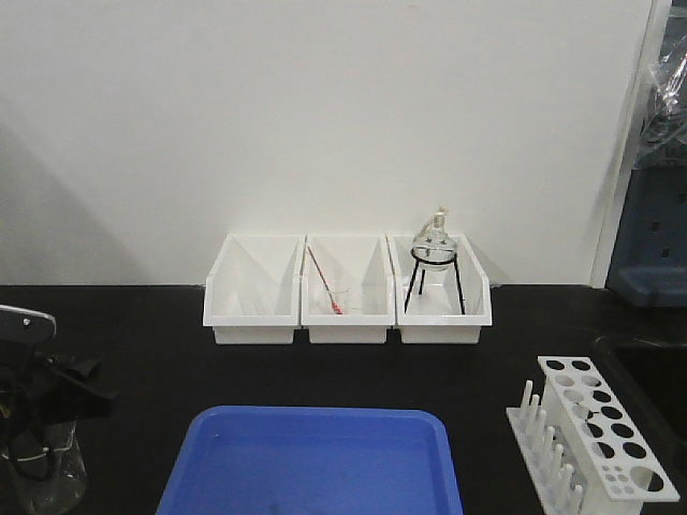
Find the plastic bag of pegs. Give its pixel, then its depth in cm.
(661, 136), 87.5 cm
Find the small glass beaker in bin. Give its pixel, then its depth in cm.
(339, 297), 101.5 cm
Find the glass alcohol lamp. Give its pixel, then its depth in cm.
(433, 246), 93.7 cm
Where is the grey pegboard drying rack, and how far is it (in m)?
(656, 195), 0.982 m
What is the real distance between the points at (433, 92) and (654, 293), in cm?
54.6
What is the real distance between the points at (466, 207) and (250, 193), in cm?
41.5
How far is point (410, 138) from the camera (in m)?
0.965
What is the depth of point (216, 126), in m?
0.954
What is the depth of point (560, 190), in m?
1.015
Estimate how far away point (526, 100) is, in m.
0.945
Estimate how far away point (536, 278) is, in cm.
109.3
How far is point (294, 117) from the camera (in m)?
0.951
